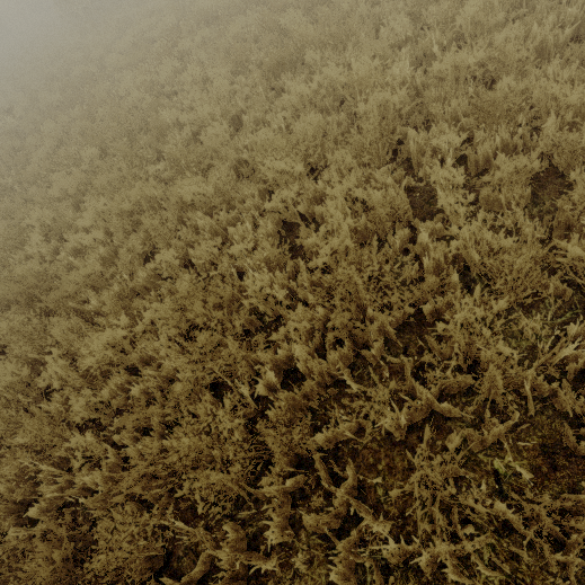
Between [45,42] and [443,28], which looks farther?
[45,42]

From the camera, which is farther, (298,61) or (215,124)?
(298,61)

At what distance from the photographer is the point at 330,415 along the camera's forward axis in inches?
116

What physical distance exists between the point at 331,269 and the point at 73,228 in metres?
5.43

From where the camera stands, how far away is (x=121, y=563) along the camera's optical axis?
8.31 feet

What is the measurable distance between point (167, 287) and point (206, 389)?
6.19 feet

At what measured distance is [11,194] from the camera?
9090 mm

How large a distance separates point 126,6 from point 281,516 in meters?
24.3

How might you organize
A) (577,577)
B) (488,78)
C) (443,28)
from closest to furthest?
(577,577)
(488,78)
(443,28)

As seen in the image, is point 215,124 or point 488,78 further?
point 215,124

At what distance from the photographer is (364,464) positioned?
2.72 m

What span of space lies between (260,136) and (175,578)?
539 cm

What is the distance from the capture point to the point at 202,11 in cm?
1095

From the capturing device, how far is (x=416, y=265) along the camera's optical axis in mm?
3473

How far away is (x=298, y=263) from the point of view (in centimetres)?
416

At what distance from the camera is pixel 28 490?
3.56 meters

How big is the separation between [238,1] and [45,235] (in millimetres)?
8245

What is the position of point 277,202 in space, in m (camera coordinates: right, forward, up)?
(-0.18, 4.46, 1.08)

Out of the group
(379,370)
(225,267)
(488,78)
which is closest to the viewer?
(379,370)

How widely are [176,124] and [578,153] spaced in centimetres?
705

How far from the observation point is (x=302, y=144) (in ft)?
15.4

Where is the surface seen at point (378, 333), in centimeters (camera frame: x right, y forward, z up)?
(76, 317, -37)

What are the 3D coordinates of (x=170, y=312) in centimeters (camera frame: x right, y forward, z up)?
(-133, 393, -23)
